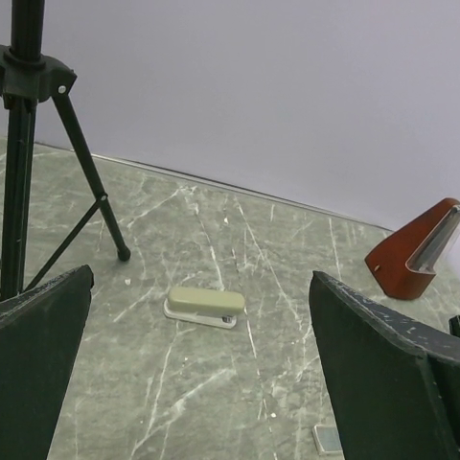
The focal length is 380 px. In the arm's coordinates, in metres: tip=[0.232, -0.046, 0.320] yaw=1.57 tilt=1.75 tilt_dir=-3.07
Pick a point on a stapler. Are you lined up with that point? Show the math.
Stapler: pixel (208, 307)
Where the gripper would land if lowered vertically: below the picture
Error right in the picture: about 0.101 m
Error up in the picture: about 0.218 m
Picture right, in the arm's axes = (cos(yaw), sin(yaw)) = (cos(1.57), sin(1.57)) = (0.001, 1.000)
Picture up, in the arm's axes = (-sin(yaw), cos(yaw)) = (-1.000, 0.001)
Move = error right * picture right + error up * picture up = 0.101 * (0.001, 1.000) + 0.218 * (-1.000, 0.001) = (-0.218, 0.101) m
Goal = tip + move = (0.232, -0.046) + (-0.218, 0.101) = (0.014, 0.055) m
Length of the move = sqrt((-0.218)^2 + 0.101^2) = 0.240 m
Lined up (within 0.02 m)? 0.240 >= 0.02, so no
